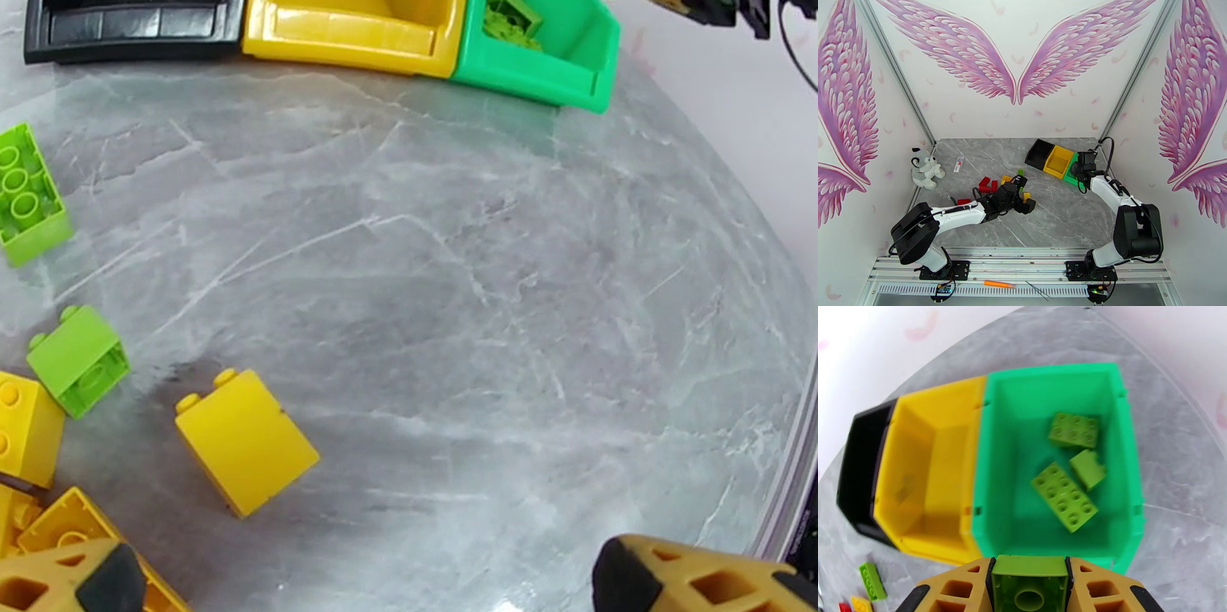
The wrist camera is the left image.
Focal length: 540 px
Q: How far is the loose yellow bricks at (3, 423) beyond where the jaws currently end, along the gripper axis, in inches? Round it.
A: 2 inches.
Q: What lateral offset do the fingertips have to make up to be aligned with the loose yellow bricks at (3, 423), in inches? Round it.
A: It's 5 inches left.
